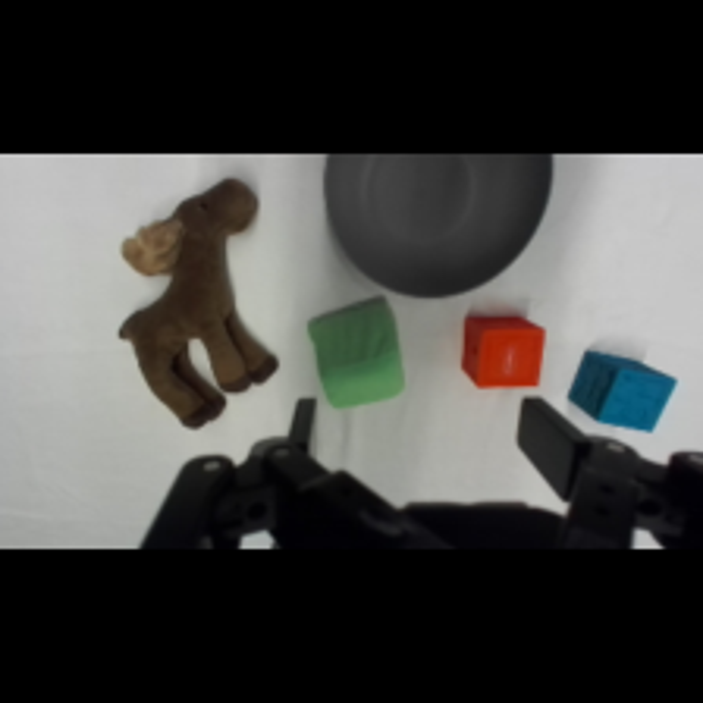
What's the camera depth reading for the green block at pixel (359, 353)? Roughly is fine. 35cm
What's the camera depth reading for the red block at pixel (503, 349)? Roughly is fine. 34cm
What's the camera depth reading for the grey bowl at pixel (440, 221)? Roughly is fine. 35cm
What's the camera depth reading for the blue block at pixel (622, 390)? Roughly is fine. 35cm
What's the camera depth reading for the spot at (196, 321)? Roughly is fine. 33cm
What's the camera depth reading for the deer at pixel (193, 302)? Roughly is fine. 33cm
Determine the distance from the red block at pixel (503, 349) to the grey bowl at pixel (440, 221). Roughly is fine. 13cm
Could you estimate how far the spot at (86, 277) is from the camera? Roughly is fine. 37cm
